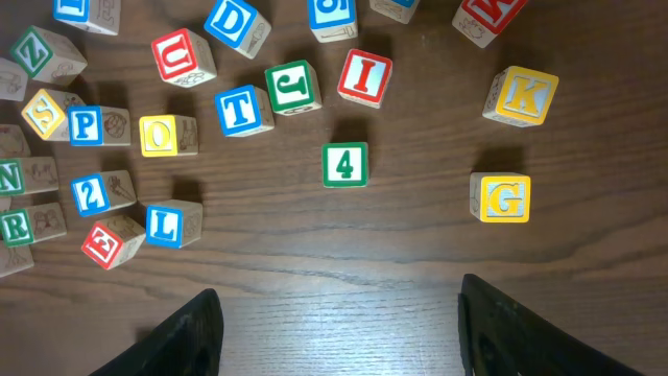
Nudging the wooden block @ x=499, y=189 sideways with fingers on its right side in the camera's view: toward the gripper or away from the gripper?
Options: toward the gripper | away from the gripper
toward the gripper
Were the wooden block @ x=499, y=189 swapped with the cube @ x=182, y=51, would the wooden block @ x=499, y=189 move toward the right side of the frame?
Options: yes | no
no
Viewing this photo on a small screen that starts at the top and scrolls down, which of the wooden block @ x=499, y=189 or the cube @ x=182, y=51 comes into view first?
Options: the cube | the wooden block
the cube
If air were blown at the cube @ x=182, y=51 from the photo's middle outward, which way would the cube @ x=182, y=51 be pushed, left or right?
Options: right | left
left
